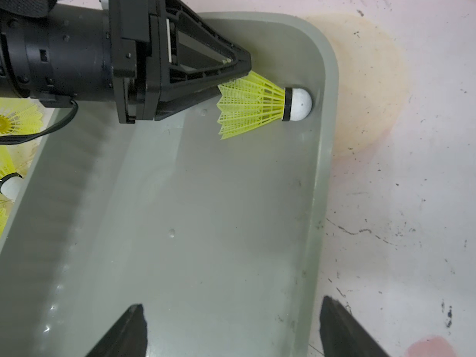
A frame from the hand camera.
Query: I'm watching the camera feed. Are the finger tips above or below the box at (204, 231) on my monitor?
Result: below
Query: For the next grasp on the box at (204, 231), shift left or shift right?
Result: left
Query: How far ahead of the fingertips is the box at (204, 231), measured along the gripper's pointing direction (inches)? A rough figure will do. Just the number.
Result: 5
